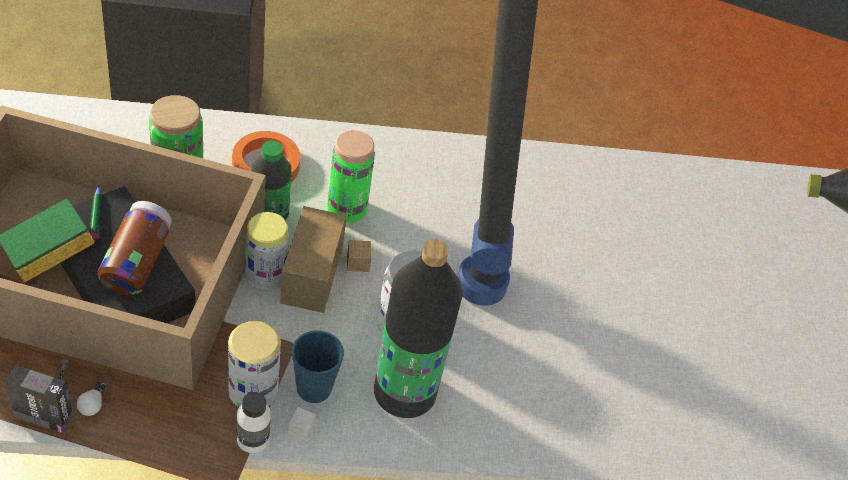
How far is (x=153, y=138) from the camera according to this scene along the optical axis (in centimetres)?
171.8

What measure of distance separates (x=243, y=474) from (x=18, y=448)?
105.9 cm

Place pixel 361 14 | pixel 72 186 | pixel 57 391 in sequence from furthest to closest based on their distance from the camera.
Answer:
1. pixel 361 14
2. pixel 72 186
3. pixel 57 391

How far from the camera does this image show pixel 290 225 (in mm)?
1761

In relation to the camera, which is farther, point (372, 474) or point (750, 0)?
point (372, 474)

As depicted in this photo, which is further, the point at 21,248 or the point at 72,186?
the point at 72,186

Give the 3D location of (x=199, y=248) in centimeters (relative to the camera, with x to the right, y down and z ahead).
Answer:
(-33.1, 1.3, 170.6)

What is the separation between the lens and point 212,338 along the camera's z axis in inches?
62.75

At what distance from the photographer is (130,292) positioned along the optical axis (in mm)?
1558

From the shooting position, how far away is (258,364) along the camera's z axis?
1.458m

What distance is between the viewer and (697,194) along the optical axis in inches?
75.45

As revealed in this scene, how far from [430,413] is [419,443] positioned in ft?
0.164

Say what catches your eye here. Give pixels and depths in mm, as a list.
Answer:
- marker (95, 214): 1639 mm
- sponge (45, 240): 1567 mm

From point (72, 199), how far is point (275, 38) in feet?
5.811

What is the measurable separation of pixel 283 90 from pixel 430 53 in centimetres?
47.6

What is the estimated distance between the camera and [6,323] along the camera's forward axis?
1.540 m

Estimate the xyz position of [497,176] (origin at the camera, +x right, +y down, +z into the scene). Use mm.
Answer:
(96, -83, 1519)

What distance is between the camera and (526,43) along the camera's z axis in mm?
1353
